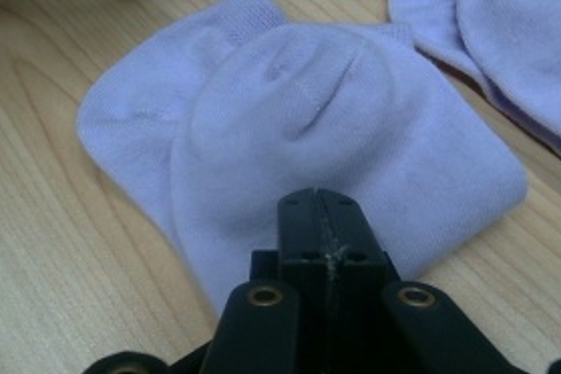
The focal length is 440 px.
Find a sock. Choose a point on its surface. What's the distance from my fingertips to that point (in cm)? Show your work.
Where the fingertips would meet: at (305, 234), depth ≈ 11.2 cm
Sock: at (328, 111), depth ≈ 11.0 cm
Ahead = object depth − fingertip depth = 11.0 − 11.2 = -0.2 cm
Right of the fingertips ≈ 0.6 cm
Down from the fingertips ≈ -3.1 cm
Distance = √(ahead² + right² + down²) = √((-0.2)² + 0.6² + (-3.1)²) = 3.2 cm
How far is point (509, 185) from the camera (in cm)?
11.2
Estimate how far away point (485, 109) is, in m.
0.132
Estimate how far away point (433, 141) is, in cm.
11.4
